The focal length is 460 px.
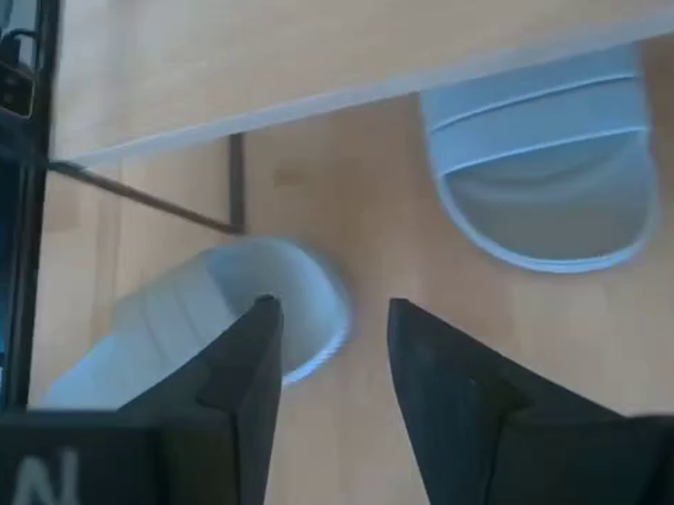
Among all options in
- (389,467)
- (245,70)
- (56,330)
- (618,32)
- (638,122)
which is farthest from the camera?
(56,330)

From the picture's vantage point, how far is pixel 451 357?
0.077m

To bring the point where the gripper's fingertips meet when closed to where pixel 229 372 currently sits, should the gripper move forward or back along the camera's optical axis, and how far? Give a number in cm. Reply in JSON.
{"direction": "back", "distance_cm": 4.3}

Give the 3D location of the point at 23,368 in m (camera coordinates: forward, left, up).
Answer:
(0.365, 0.267, -0.099)

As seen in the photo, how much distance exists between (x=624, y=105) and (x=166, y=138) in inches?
7.69

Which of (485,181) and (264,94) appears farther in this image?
(485,181)

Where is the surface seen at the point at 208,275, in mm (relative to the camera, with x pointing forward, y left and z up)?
(263, 75, -14)

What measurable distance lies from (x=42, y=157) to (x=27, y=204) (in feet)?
0.855

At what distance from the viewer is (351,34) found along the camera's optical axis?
0.152 meters

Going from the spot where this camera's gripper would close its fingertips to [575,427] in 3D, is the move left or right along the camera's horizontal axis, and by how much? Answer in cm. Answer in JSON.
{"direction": "right", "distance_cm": 2.4}

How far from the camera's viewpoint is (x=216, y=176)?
331mm

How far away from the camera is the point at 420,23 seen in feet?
0.473

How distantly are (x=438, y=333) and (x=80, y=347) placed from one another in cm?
35.0

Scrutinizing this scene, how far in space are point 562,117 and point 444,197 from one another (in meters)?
0.068

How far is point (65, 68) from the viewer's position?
19.4 cm

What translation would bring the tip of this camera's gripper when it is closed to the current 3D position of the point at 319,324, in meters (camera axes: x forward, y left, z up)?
(0.162, 0.011, -0.024)

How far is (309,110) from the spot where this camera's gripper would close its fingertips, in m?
0.084

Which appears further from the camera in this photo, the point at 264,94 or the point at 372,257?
the point at 372,257

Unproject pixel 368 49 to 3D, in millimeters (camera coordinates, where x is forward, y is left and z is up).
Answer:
(150, -10, 66)

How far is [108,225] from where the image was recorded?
1.181 ft

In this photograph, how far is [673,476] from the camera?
0.130 feet

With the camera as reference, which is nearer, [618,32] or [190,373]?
[190,373]

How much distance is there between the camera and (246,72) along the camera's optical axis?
16.4cm

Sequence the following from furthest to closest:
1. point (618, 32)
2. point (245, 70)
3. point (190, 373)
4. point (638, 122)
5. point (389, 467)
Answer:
point (389, 467)
point (638, 122)
point (245, 70)
point (618, 32)
point (190, 373)

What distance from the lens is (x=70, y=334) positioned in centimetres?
35.3

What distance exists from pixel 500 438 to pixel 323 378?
230 mm
